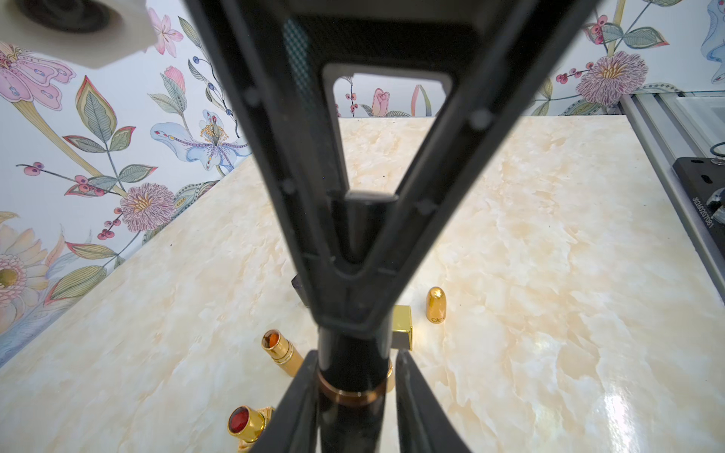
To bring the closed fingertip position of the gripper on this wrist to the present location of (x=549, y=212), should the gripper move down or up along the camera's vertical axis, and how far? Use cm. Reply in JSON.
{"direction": "up", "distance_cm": 6.0}

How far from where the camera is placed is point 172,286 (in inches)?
14.19

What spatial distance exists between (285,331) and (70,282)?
38.7 centimetres

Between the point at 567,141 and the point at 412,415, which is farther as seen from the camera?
the point at 567,141

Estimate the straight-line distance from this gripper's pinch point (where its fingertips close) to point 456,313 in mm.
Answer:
192

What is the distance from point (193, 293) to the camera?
34.4cm

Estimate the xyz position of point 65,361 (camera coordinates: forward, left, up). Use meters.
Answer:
(0.308, 0.356, -0.161)

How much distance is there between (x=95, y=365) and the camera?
296mm

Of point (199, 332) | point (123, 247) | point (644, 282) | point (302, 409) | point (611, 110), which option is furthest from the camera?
point (611, 110)

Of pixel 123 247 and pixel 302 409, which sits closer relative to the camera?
pixel 302 409

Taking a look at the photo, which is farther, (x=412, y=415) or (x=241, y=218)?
(x=241, y=218)

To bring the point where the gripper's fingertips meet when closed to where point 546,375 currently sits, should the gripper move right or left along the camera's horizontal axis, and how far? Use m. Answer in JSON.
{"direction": "right", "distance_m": 0.153}

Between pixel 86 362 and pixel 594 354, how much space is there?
52.9cm

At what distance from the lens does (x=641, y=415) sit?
0.597 feet

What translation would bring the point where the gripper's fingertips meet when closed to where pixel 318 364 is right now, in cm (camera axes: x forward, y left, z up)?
(-2.0, 1.2, 1.0)

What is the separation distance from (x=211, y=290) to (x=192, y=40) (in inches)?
18.24

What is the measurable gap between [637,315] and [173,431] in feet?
1.408

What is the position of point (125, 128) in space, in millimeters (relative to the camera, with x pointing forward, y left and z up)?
(426, 392, 144)

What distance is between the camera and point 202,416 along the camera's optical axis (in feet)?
0.777

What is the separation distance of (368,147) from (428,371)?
1.333 ft

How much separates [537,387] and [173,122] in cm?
65.0

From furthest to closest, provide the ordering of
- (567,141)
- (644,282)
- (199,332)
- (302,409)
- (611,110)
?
(611,110) > (567,141) > (199,332) > (644,282) > (302,409)

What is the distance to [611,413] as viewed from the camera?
0.185m

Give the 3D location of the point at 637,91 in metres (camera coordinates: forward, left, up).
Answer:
(0.458, -0.502, 0.217)

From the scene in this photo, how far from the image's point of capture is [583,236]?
11.35 inches

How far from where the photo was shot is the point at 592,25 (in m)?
0.433

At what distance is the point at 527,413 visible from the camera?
19.4cm
